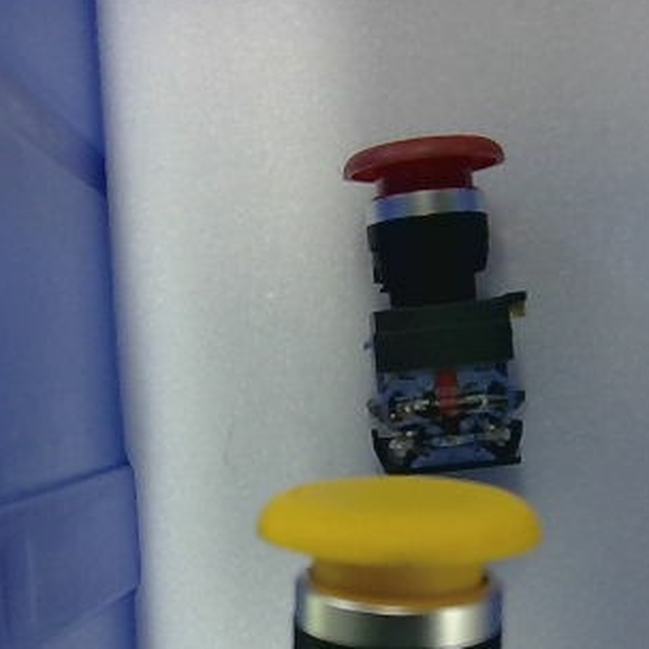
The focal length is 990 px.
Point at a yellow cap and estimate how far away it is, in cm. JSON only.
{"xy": [389, 539], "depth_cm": 14.2}
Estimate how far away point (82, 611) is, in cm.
23.0
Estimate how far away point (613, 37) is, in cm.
25.0
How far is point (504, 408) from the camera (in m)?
0.239
